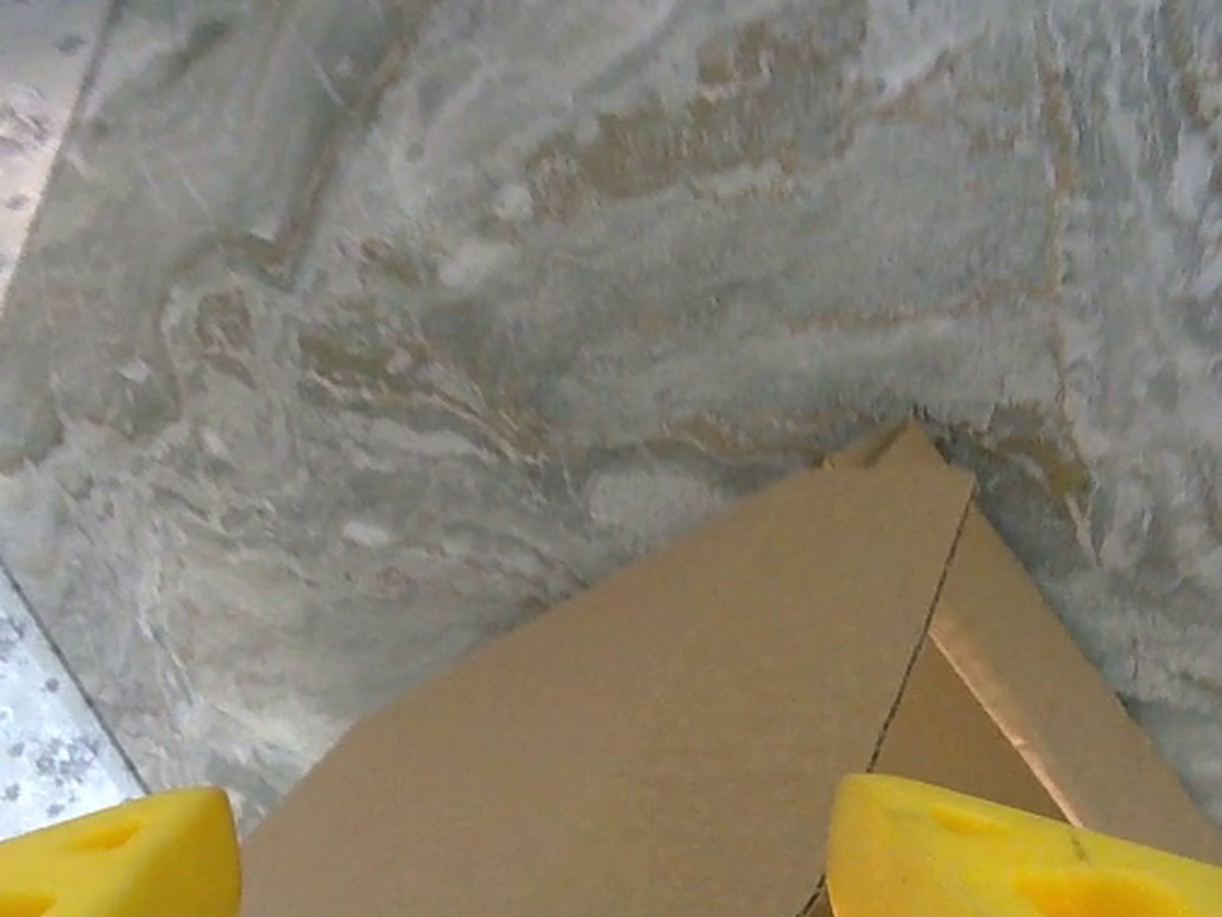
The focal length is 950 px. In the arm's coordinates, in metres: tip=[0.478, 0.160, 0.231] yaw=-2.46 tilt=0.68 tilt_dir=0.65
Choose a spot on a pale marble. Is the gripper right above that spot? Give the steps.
Pale marble: pixel (490, 226)
Where the gripper would land: (1043, 336)
Gap right in the picture ≈ -0.182 m
Gap up in the picture ≈ 0.012 m
Picture right, in the arm's axes = (cos(yaw), sin(yaw)) = (cos(-2.46), sin(-2.46)) = (-0.777, -0.630)
Picture up, in the arm's axes = (-sin(yaw), cos(yaw)) = (0.630, -0.777)
Move = gap right × picture right + gap up × picture up = -0.182 × (-0.777, -0.630) + 0.012 × (0.630, -0.777) = (0.149, 0.105) m
New position = tip + move = (0.478, 0.160) + (0.149, 0.105) = (0.627, 0.265) m
Distance to move = √(0.149² + 0.105²) = 0.182 m
Lined up (within 0.02 m)? 0.182 ≥ 0.02, so no
